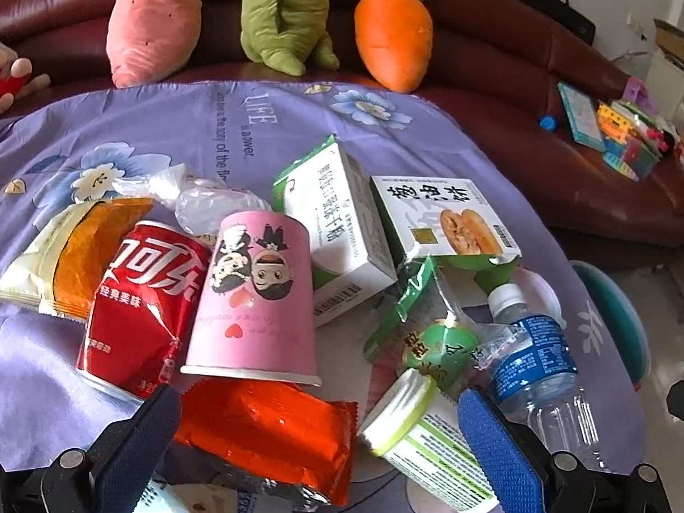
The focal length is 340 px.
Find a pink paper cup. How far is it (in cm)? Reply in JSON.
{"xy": [255, 300], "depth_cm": 15.7}
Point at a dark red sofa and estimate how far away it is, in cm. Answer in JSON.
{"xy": [506, 71], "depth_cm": 91.3}
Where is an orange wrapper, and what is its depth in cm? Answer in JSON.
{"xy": [266, 434], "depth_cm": 16.1}
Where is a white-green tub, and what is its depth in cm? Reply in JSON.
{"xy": [431, 448], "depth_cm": 15.6}
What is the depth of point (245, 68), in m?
0.715
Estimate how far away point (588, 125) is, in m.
0.954
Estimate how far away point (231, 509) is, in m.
0.134
